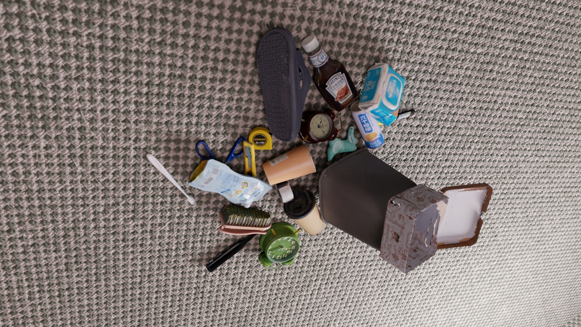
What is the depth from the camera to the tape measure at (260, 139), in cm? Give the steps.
Opposite edges: (247, 138), (272, 138)
Real span across the line of sight ≈ 5.9 cm
Span in the image = 272 − 247 = 25 px
Focal length ≈ 420 px
Distance = focal length × real span ÷ span in the image = 420 × 5.9 ÷ 25 = 99.1 cm
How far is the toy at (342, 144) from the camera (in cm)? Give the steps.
Opposite edges: (327, 151), (356, 138)
Real span across the line of sight ≈ 8.6 cm
Span in the image = √((356 − 327)² + (151 − 138)²) = 32 px
Distance = focal length × real span ÷ span in the image = 420 × 8.6 ÷ 32 = 112.9 cm
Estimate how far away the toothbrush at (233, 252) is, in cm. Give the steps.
Opposite edges: (207, 270), (254, 234)
Real span across the line of sight ≈ 16.7 cm
Span in the image = √((254 − 207)² + (270 − 234)²) = 59 px
Distance = focal length × real span ÷ span in the image = 420 × 16.7 ÷ 59 = 118.9 cm
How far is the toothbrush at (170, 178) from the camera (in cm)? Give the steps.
Opposite edges: (146, 154), (195, 202)
Real span across the line of sight ≈ 16.6 cm
Span in the image = √((195 − 146)² + (202 − 154)²) = 69 px
Distance = focal length × real span ÷ span in the image = 420 × 16.6 ÷ 69 = 101.0 cm
